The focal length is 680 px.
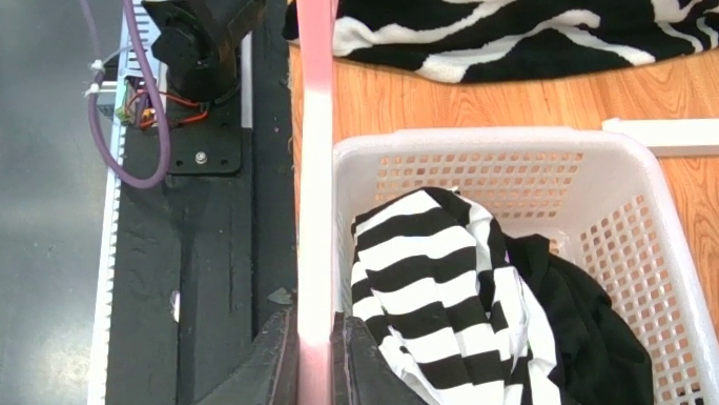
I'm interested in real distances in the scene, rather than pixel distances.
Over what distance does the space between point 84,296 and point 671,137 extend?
0.551 metres

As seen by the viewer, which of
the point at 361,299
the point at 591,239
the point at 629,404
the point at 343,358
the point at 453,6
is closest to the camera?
the point at 343,358

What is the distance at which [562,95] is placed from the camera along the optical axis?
0.696 metres

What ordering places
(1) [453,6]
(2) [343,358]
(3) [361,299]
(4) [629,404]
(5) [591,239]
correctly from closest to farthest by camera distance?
1. (2) [343,358]
2. (3) [361,299]
3. (4) [629,404]
4. (5) [591,239]
5. (1) [453,6]

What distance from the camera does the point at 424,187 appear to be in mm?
531

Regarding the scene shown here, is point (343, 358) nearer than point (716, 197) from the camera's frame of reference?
Yes

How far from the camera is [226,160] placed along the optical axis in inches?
24.03

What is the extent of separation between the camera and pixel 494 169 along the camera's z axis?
55.2 centimetres

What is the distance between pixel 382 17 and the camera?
66.3cm

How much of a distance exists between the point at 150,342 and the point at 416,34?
37.7 cm

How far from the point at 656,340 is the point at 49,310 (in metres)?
0.477

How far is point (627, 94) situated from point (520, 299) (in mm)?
331

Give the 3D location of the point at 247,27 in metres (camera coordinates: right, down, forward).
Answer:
(-0.093, -0.142, 0.560)

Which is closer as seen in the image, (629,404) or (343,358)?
(343,358)

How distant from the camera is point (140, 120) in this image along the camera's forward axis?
2.045 feet

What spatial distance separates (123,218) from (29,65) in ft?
0.646

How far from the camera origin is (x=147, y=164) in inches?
23.75

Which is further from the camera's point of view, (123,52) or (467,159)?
(123,52)

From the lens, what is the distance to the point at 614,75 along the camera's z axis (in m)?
0.715

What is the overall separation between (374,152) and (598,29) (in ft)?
1.059

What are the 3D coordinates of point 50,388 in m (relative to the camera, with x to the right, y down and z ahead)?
(-0.242, 0.146, 0.506)

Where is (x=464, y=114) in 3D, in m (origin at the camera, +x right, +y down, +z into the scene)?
(0.100, -0.084, 0.673)

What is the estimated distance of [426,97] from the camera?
0.678 m
